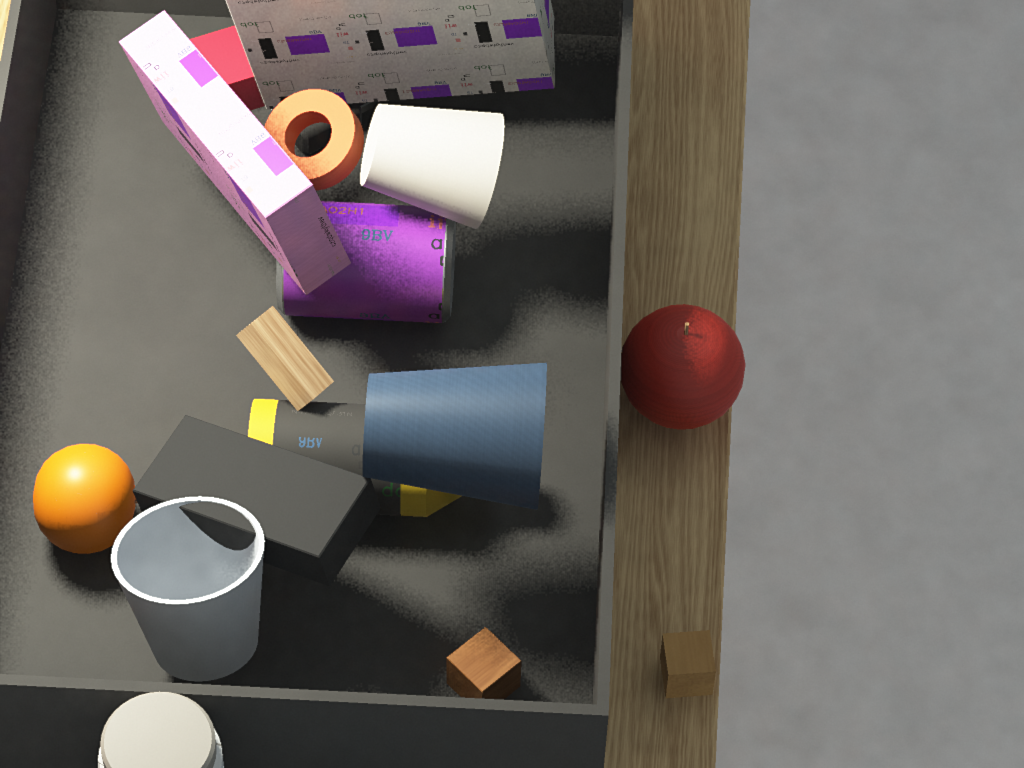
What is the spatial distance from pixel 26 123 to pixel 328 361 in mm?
262

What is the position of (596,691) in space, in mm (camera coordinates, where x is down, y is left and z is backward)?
(175, -48, -1865)

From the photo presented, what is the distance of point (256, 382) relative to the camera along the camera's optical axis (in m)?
2.090

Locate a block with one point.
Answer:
[285, 358]

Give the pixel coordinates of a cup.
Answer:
(435, 159)

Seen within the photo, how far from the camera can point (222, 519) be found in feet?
6.310

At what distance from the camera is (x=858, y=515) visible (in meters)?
2.900

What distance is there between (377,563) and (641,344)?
0.212 m

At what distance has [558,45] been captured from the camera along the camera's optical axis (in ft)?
7.391

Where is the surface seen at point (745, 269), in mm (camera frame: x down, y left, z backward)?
(-106, -217, -3050)

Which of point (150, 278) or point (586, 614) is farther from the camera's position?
point (150, 278)

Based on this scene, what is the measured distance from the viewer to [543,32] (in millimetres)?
2109

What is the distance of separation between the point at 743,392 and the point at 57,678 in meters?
1.239

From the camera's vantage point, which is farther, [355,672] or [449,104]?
[449,104]

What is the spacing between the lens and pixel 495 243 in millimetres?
2156

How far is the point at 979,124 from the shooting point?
3153 mm

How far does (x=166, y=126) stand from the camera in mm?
2206

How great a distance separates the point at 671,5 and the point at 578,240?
0.217 metres

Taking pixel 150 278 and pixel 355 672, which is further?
pixel 150 278
